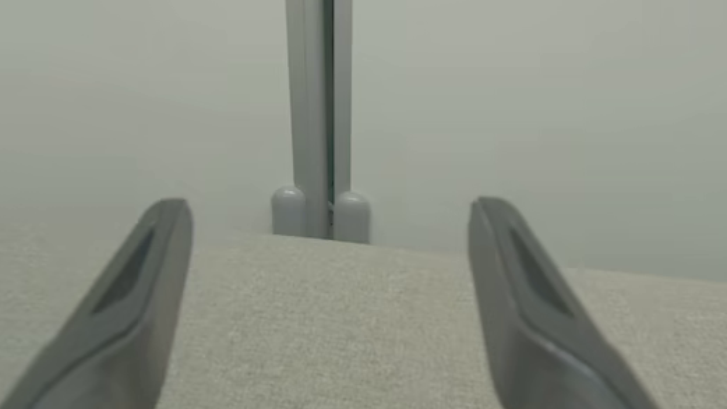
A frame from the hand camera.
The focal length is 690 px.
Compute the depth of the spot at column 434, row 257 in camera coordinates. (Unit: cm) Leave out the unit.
41.0
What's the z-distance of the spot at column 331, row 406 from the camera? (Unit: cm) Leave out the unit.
28.3
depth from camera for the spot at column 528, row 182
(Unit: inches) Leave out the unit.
28.5
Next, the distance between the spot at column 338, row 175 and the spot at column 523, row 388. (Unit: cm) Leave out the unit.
68.1
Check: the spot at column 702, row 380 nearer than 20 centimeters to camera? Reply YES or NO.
NO.
